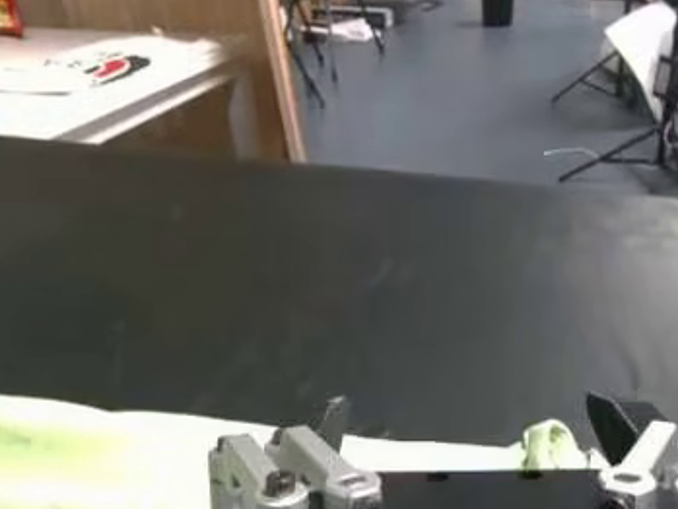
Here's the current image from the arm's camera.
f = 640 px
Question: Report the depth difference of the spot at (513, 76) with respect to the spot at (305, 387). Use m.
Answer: The spot at (513, 76) is 3.391 m farther back.

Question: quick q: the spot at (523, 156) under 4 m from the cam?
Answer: Yes

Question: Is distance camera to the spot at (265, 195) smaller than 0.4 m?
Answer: No

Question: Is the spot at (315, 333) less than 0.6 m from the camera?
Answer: Yes

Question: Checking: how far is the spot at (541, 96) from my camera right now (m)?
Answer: I'd say 3.438 m.

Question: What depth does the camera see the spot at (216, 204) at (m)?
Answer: Somewhere near 0.619 m.

